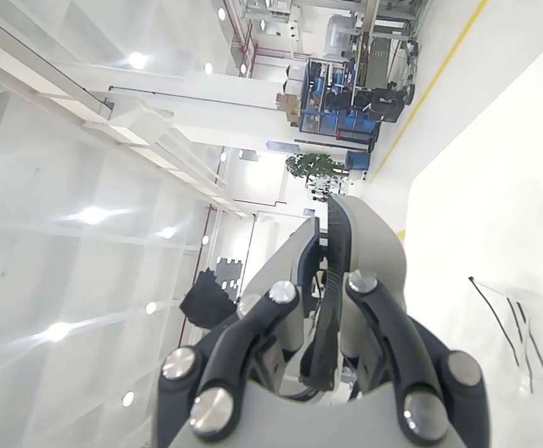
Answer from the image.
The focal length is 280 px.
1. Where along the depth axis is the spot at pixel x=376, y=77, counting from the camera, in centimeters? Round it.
373 cm
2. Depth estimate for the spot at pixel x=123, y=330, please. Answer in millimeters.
5965 mm
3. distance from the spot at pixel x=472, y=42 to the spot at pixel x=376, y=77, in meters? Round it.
2.11 m
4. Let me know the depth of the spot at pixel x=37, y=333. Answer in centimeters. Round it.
476 cm
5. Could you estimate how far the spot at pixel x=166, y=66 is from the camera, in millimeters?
5433 mm
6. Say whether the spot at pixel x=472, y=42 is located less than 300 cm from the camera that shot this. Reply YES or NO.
YES
